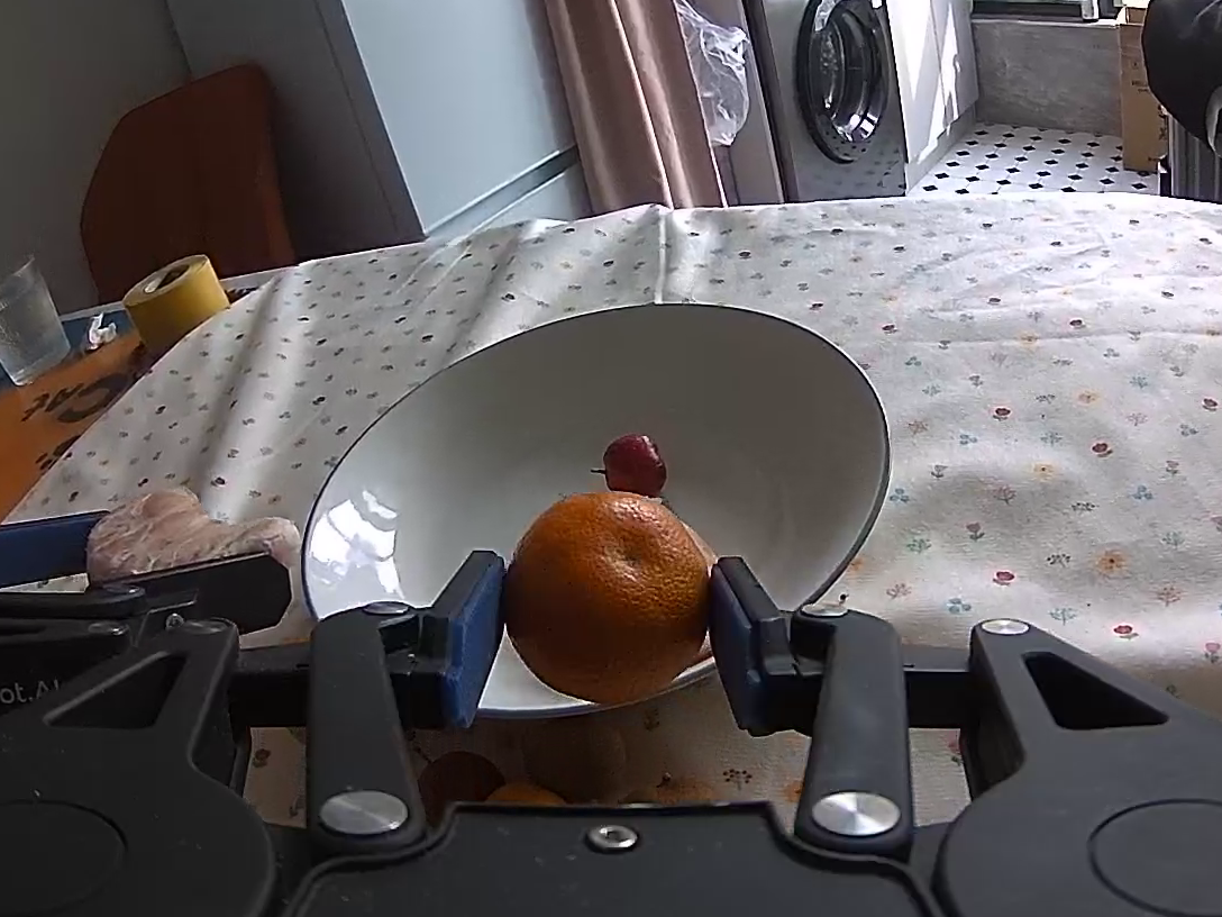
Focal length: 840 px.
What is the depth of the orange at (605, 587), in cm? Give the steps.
Physical span ≈ 3.6 cm
Edges: (602, 702), (609, 491)
Apparent span = √((609 − 602)² + (702 − 491)²) = 211 px
Depth = focal length × physical span / apparent span = 840 × 3.6 / 211 = 14.3 cm
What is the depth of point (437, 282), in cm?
54.7
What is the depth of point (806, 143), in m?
1.745
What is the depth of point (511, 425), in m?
0.350
